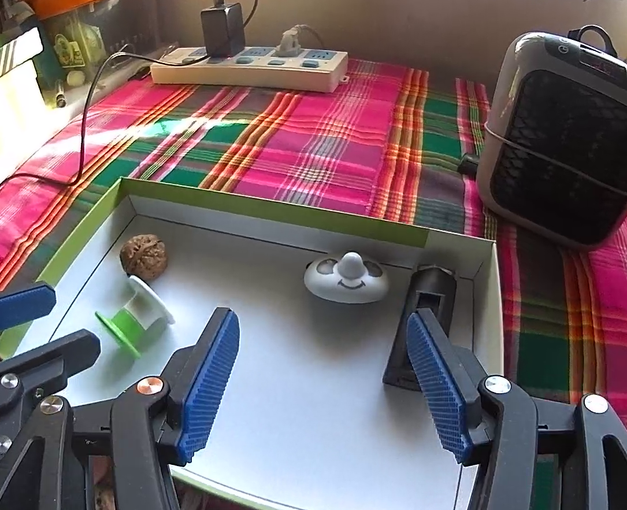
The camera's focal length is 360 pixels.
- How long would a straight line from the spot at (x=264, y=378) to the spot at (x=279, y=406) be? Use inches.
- 0.6 inches
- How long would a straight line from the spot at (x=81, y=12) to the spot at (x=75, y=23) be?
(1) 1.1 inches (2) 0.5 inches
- 1
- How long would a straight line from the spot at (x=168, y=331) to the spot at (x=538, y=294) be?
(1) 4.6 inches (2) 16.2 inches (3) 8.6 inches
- 3
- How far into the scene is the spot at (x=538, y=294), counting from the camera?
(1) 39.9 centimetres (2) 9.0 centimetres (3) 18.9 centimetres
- 3
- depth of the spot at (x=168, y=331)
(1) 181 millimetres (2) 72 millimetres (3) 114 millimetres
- 1
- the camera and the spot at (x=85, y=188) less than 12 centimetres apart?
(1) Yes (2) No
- 2
